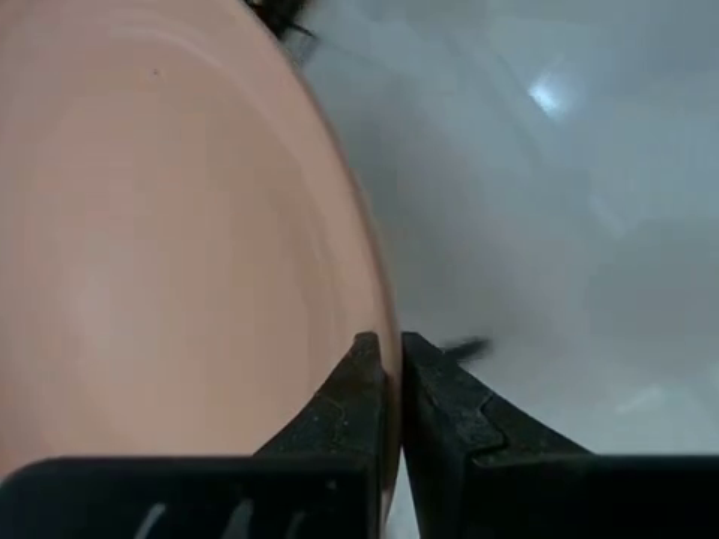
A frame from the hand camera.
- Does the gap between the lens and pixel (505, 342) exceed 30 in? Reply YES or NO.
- NO.
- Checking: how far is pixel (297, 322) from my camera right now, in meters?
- The z-distance from the camera to pixel (297, 322) is 0.134 m.
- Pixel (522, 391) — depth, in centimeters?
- Relative to the camera, pixel (522, 391) sits at a depth of 36.0 cm.
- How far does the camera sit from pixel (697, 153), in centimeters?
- Measured from the camera, pixel (697, 153) is 28.8 cm away.
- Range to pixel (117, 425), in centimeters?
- Pixel (117, 425) appears at a camera distance of 17.4 cm.
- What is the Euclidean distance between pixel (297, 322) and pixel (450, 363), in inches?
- Pixel (297, 322) and pixel (450, 363) are 2.3 in apart.
